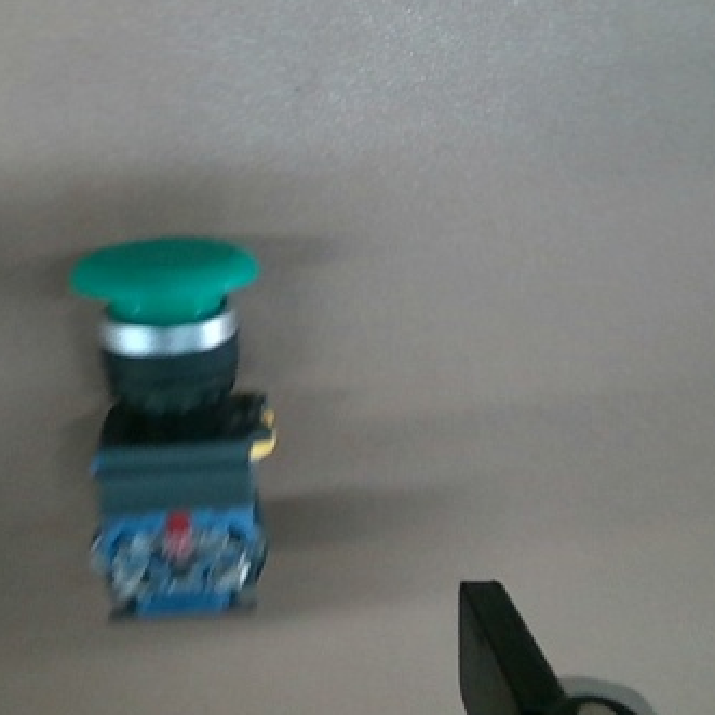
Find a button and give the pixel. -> column 178, row 446
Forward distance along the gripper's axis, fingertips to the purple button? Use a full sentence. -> I can't answer that: there isn't a purple button in the photo.
